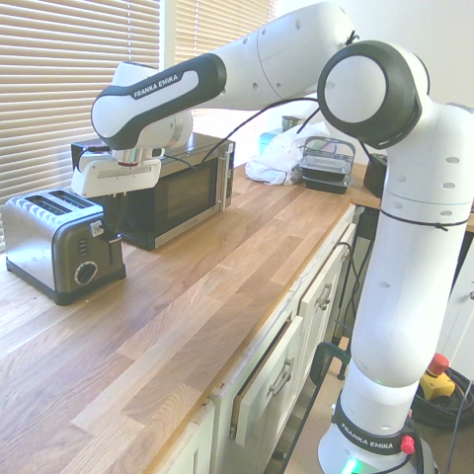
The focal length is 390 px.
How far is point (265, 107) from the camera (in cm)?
58.0
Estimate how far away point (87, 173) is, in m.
0.723
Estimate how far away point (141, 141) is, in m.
0.647
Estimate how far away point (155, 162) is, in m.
0.847
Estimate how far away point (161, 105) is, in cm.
56.8
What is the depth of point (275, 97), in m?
0.551
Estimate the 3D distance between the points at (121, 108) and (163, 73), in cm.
8.9
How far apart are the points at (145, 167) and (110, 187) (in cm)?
9.6
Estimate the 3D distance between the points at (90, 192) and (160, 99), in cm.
27.6
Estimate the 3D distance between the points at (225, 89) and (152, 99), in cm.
11.4
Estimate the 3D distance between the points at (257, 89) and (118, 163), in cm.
35.9
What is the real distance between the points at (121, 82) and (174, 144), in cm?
14.2
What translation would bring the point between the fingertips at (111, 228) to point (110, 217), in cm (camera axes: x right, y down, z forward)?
0.7, -2.3, -2.6
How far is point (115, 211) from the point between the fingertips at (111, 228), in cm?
5.0
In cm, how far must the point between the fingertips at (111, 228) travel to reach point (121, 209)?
5.2
